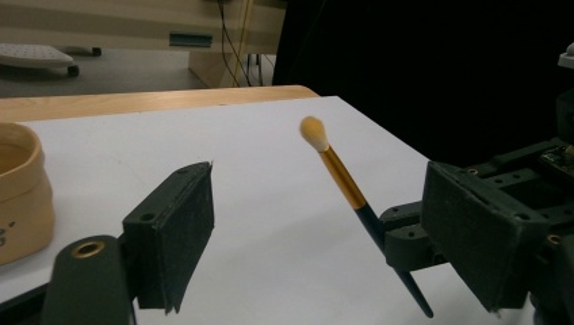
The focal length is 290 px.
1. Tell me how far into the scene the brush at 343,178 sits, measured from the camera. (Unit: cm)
12.6 cm.
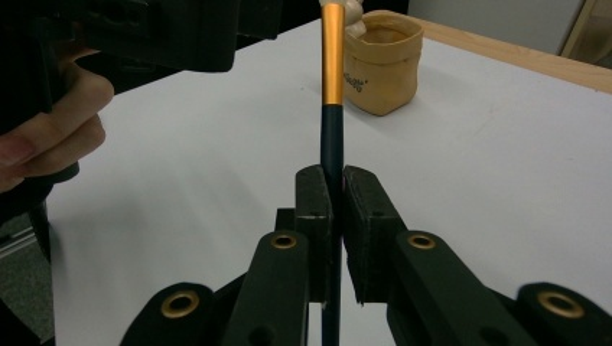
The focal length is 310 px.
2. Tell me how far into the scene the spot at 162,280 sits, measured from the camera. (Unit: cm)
22.0 cm.
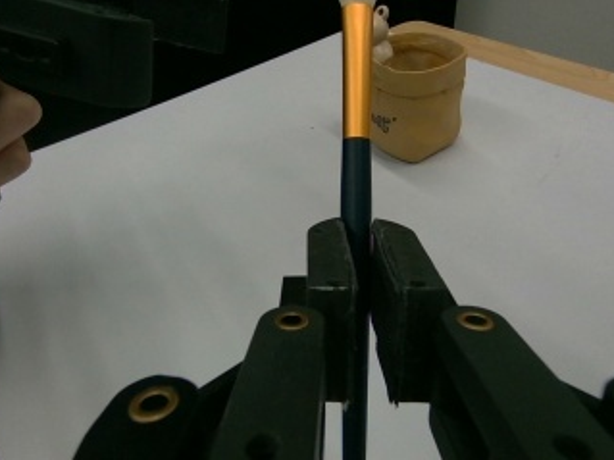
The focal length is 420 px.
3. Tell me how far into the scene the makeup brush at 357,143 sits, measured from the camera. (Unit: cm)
8.8 cm.
